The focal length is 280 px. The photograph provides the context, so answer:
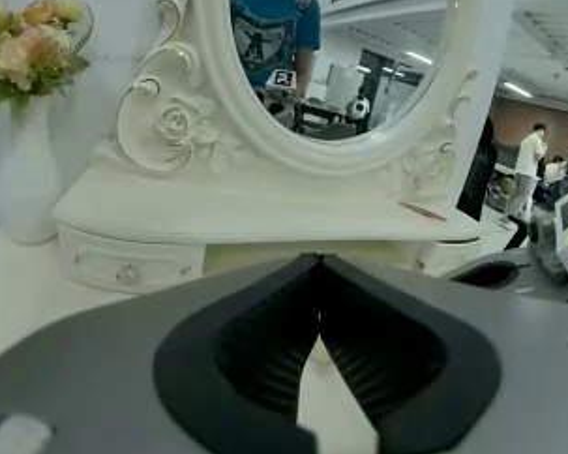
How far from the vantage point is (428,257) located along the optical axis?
50.3 cm

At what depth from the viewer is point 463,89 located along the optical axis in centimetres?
47.2

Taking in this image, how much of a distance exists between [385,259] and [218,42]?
487 millimetres

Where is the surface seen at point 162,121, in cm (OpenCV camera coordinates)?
(-17.1, -13.5, 35.7)

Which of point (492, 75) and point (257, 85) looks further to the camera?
point (492, 75)

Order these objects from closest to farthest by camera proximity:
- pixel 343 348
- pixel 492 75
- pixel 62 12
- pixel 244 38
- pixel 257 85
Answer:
pixel 343 348 → pixel 62 12 → pixel 244 38 → pixel 257 85 → pixel 492 75

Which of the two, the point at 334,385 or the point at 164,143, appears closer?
the point at 334,385

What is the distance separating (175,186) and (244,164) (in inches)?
4.39

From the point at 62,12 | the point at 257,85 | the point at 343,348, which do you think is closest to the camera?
the point at 343,348

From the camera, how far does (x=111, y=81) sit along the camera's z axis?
345 millimetres

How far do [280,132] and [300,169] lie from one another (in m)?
0.08

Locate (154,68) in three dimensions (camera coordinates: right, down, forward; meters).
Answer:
(-0.183, -0.201, 0.327)

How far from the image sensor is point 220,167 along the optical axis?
1.427 feet

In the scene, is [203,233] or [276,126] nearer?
[203,233]

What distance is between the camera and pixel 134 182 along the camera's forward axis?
1.289 feet

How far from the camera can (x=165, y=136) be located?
0.37 m

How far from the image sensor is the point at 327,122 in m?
0.47

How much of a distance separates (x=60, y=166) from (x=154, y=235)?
0.20m

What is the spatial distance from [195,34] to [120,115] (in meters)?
0.15

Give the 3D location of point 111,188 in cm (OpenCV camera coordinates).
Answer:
(-23.5, -3.9, 36.3)

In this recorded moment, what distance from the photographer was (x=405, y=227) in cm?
48.1

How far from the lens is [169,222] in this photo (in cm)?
34.4

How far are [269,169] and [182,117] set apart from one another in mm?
161
